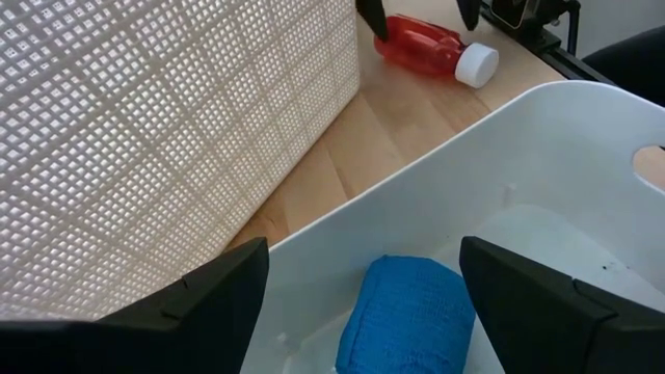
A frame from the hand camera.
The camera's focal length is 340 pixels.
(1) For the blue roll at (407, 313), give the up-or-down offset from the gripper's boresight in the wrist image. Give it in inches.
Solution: down by 1.4 in
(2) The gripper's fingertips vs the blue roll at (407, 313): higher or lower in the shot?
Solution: higher
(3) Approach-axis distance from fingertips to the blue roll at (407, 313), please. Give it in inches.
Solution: roughly 0.5 in
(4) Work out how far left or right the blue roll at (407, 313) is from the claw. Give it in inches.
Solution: right by 0.7 in
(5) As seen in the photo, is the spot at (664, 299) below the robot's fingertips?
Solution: yes
